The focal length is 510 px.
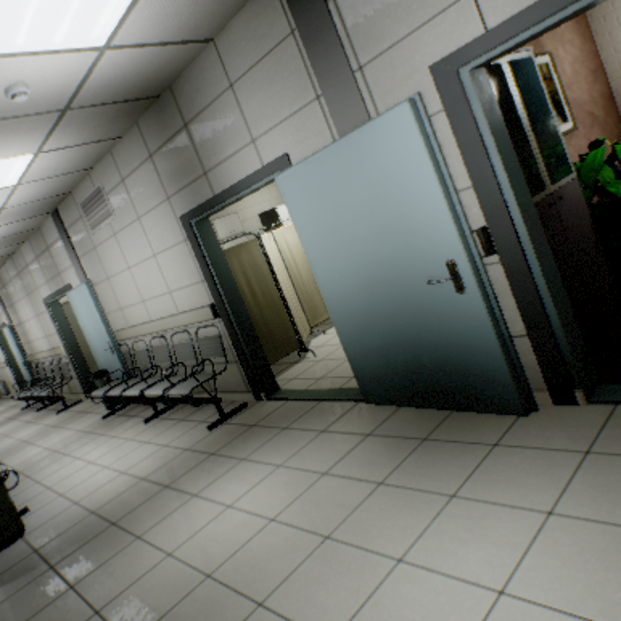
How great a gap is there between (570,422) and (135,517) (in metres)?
3.14

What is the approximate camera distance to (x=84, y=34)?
3.13 m

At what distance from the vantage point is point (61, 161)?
549 cm

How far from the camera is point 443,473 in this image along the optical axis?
3074mm

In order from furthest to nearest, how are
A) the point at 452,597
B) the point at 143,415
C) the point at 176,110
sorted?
the point at 143,415 → the point at 176,110 → the point at 452,597

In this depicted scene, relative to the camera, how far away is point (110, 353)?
25.7ft

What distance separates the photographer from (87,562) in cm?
361

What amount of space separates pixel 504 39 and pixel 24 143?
4117 mm

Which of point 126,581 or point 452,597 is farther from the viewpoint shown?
point 126,581

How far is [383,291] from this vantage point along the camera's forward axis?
147 inches

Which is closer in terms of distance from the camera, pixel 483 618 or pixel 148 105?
pixel 483 618

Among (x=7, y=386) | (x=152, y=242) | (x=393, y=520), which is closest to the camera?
(x=393, y=520)

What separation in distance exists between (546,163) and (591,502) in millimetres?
2444

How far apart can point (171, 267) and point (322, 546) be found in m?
3.98

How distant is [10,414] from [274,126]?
1172cm

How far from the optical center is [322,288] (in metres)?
4.22

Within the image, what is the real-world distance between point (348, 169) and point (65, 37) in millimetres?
2021

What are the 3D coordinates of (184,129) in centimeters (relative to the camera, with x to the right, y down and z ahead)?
(-123, -176, 479)

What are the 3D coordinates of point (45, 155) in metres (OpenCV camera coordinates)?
(-2.77, -1.63, 5.07)

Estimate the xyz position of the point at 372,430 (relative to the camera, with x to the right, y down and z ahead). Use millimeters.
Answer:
(443, 880, 3960)

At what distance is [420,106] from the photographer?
9.77ft

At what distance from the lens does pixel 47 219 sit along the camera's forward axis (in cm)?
814

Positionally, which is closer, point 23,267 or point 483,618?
point 483,618
